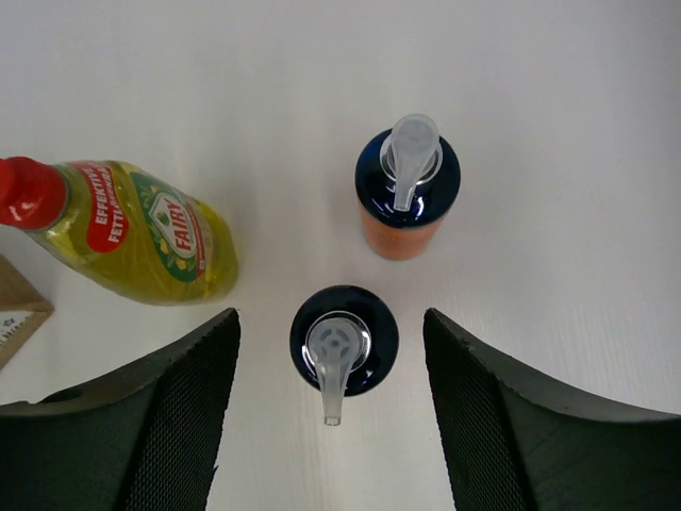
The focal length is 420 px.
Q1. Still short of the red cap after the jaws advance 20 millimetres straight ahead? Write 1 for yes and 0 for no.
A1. 1

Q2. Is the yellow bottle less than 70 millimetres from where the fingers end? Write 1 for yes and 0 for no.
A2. 0

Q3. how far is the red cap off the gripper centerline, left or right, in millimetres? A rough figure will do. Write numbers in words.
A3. left by one hundred twenty-one millimetres

